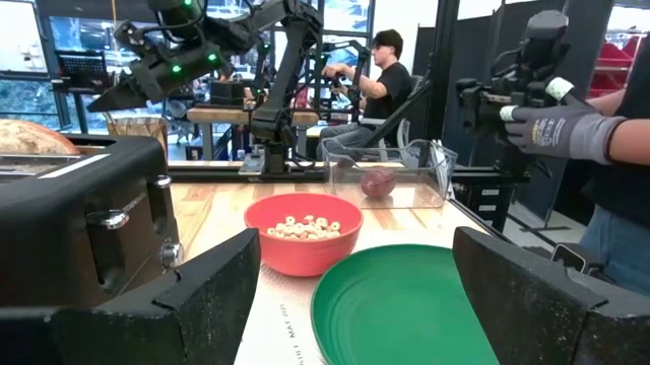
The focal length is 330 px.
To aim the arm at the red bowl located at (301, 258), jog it 0.04 m to the left and 0.15 m down.
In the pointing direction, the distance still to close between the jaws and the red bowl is 0.22 m.
